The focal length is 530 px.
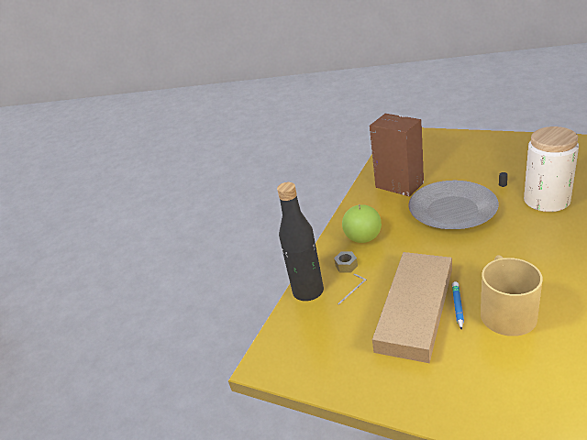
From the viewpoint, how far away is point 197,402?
1832mm

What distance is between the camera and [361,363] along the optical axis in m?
0.849

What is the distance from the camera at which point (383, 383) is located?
81.1 cm

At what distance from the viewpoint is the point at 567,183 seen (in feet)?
3.379

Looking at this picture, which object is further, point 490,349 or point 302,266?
point 302,266

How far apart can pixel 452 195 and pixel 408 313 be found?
39.1 cm

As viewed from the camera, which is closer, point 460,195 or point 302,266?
point 302,266

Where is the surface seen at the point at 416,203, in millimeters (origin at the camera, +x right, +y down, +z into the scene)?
(265, -34, 1148)

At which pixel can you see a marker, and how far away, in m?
(458,304), 0.898 m

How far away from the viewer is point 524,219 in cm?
106.7

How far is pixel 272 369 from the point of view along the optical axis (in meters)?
0.869

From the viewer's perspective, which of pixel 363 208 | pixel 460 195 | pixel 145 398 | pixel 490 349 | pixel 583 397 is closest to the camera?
pixel 583 397

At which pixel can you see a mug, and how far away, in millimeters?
(510, 307), 808 millimeters

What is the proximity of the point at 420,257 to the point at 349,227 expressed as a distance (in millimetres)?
154

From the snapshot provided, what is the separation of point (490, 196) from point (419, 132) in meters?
0.201

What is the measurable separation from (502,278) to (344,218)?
1.067 feet

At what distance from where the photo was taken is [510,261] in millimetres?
860

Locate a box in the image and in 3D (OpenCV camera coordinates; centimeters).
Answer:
(414, 307), at (19.9, 14.4, 88.2)

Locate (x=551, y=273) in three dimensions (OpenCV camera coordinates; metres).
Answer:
(0.451, 0.094, 0.935)

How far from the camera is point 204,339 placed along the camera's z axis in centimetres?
207.0

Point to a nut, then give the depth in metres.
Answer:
[346,262], 1.023 metres
